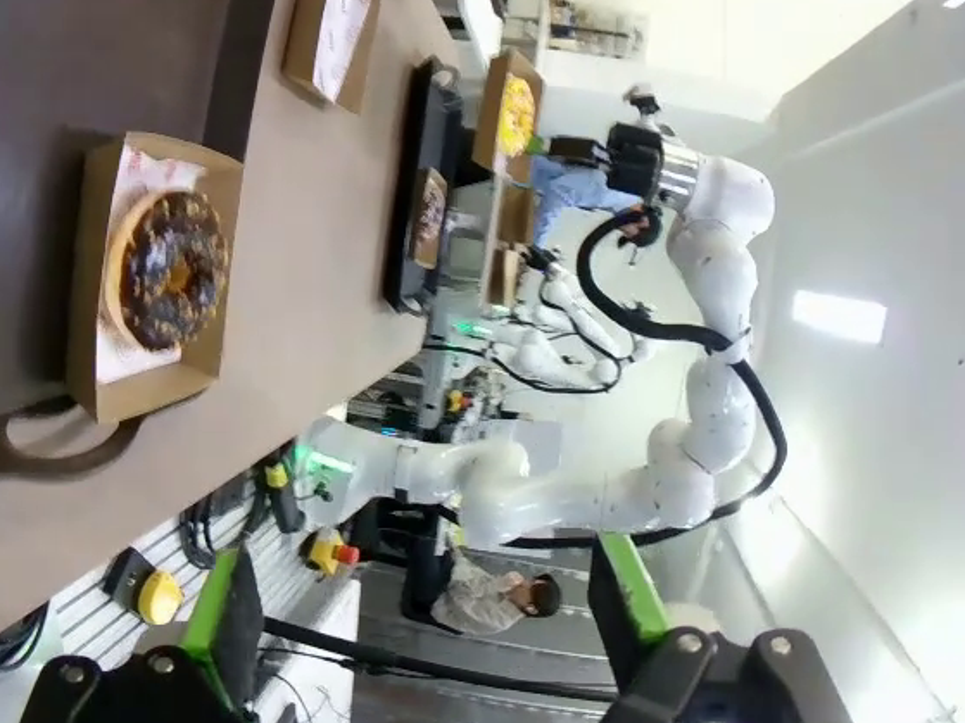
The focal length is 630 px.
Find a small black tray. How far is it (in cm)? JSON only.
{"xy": [434, 109], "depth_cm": 90.9}
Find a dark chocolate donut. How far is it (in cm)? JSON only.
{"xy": [176, 252], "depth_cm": 32.8}
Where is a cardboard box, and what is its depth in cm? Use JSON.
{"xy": [517, 68], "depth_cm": 68.1}
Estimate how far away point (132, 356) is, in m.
0.33
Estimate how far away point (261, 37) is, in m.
0.38
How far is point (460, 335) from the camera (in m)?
2.69
